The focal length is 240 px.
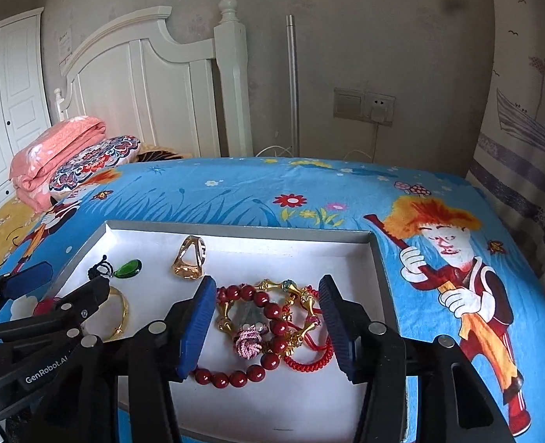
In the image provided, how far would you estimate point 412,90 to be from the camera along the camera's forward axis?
0.513 metres

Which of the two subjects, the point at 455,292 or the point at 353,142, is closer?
the point at 455,292

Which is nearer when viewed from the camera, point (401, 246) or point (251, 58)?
point (401, 246)

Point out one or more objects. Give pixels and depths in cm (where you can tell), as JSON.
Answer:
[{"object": "red cord", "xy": [311, 359]}, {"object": "gold bracelet", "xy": [297, 292]}, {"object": "white tray", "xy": [242, 234], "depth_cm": 22.2}, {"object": "curtain", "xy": [531, 120]}, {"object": "dark red bead bracelet", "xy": [267, 317]}]

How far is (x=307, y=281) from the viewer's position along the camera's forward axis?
19.9 centimetres

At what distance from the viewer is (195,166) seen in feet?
1.328

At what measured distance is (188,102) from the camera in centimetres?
74.0

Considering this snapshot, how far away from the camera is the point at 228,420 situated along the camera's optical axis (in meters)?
0.111

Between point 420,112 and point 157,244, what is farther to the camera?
point 420,112

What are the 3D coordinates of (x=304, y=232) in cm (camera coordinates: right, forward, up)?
(2.8, 21.3, -1.0)

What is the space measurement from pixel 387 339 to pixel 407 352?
1.1 centimetres

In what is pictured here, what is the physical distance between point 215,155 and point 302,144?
1.032ft

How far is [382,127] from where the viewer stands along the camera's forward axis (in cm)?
61.0

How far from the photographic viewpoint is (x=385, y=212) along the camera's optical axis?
28.2 centimetres

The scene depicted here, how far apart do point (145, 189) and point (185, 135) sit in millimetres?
553

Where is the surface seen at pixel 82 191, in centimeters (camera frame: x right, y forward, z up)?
(-38.1, 37.2, 6.1)

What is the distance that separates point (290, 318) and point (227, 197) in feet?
0.685

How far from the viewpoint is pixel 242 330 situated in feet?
0.479
